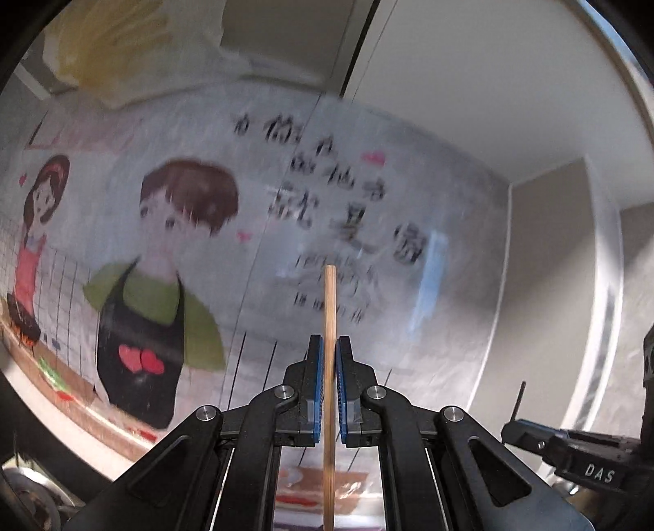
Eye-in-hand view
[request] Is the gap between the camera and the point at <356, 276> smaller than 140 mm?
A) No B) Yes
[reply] A
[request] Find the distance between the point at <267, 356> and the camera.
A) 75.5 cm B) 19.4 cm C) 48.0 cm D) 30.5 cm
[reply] D
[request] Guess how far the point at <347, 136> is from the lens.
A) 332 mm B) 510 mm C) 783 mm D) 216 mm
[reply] A
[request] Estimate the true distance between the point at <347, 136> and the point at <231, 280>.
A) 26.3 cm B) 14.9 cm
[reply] A
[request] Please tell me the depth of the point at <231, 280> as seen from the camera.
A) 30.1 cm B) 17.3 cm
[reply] A
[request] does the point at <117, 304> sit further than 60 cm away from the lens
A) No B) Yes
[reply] A
